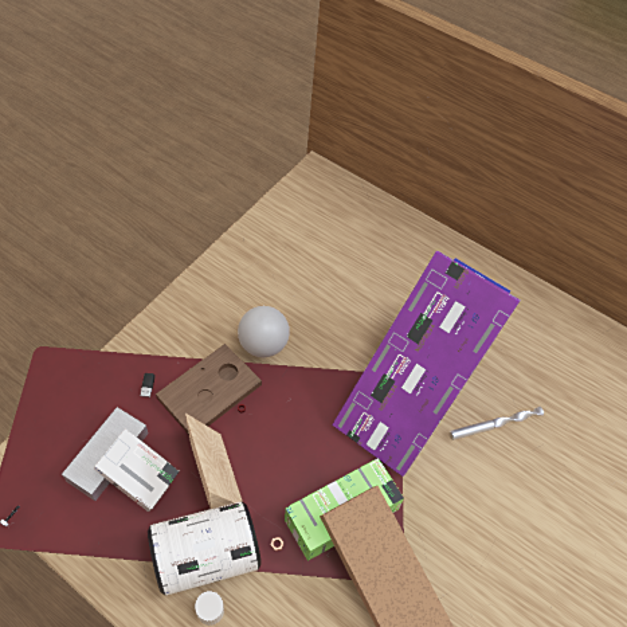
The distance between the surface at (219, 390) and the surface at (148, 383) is 9 cm.
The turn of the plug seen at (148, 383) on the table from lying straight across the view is 86 degrees.
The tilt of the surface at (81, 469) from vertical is 90 degrees.
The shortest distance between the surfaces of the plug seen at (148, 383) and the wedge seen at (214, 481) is 8 cm.
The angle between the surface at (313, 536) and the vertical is 89 degrees.
